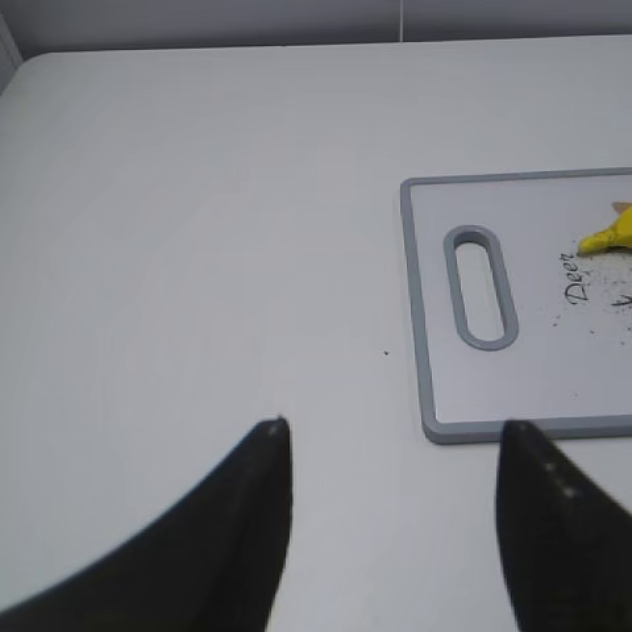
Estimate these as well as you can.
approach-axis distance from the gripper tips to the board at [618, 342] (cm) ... 27.2
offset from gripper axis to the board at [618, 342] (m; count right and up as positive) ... [+0.145, -0.098]
